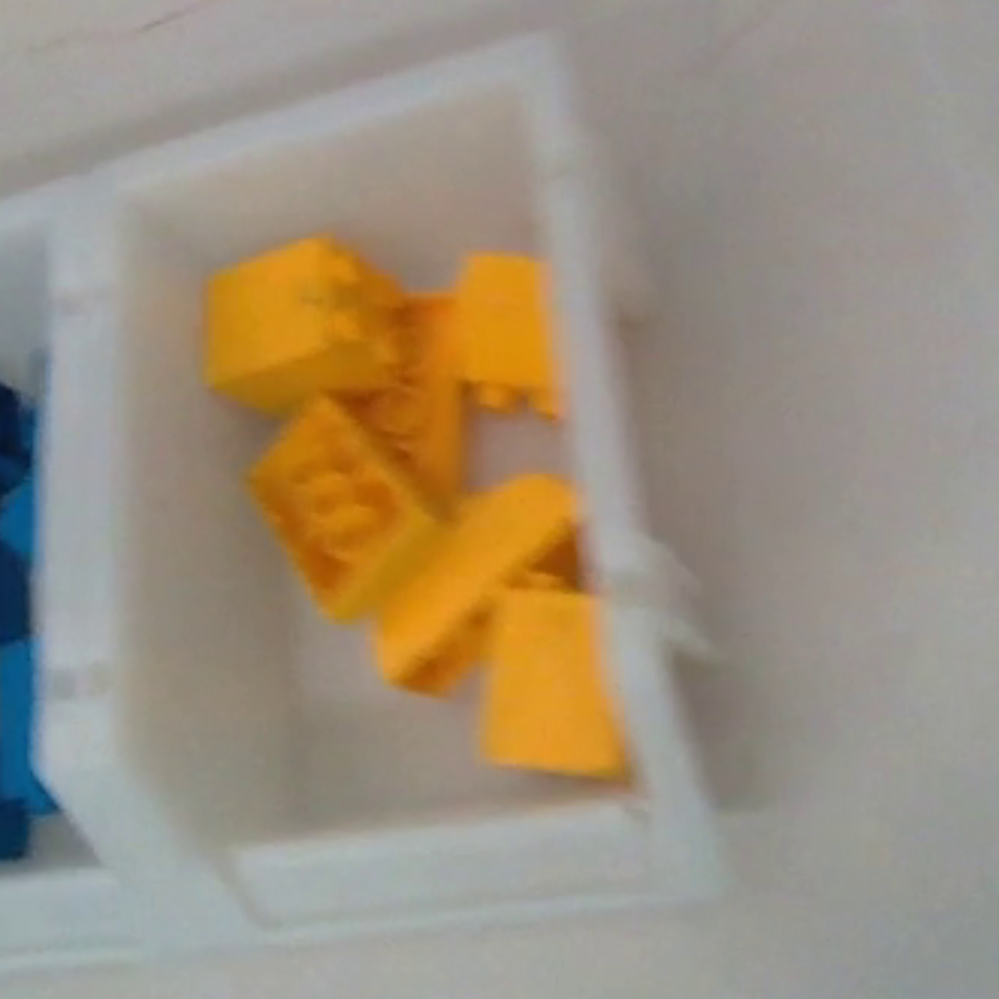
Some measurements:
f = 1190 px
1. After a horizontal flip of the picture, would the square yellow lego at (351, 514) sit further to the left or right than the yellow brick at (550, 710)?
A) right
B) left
A
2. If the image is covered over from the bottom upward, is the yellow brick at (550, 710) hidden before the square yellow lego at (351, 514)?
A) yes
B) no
A
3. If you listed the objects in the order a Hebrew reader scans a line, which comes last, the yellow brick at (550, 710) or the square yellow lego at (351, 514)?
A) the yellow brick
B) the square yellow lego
B
